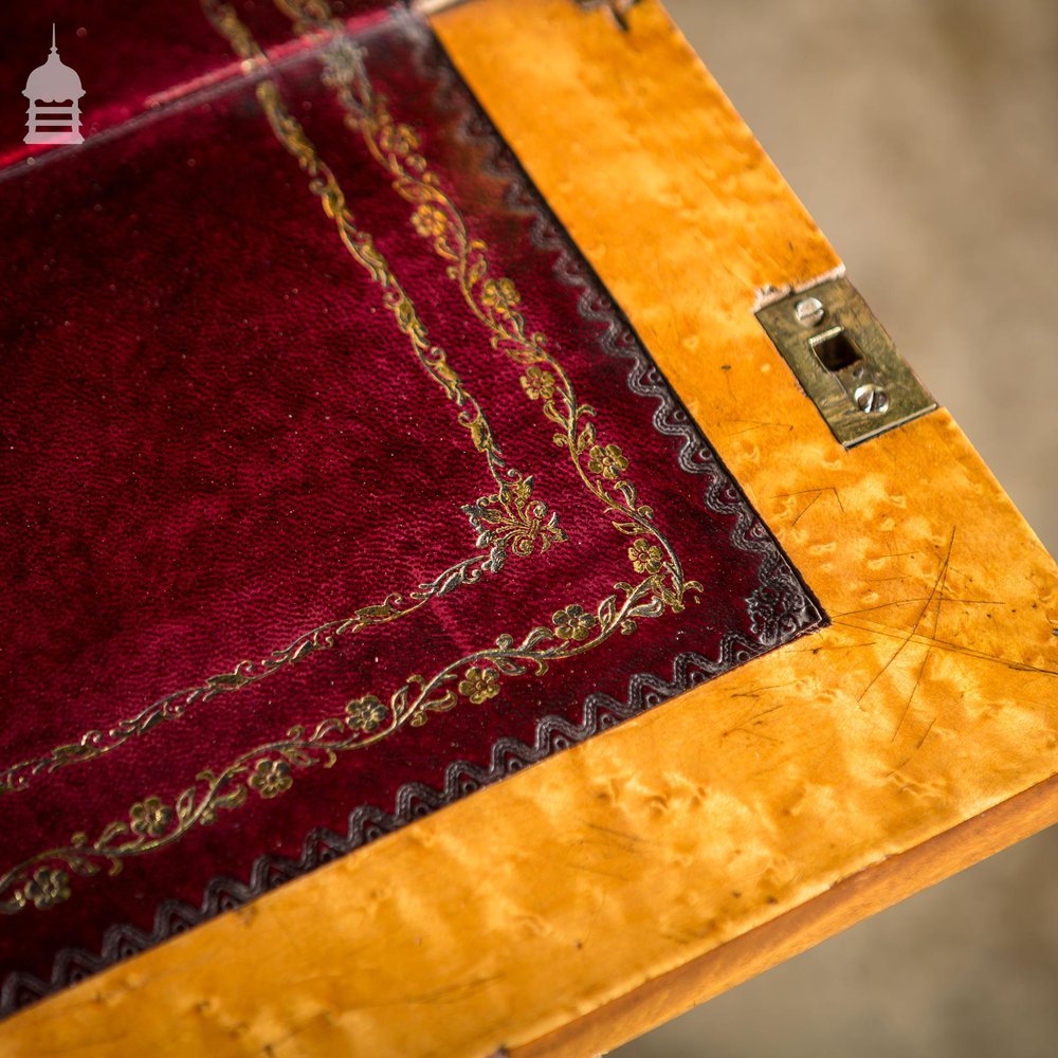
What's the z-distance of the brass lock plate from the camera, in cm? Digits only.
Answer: 35.0
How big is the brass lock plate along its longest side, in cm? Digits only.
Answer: 3.5
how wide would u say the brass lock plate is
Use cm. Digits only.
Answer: 2.0
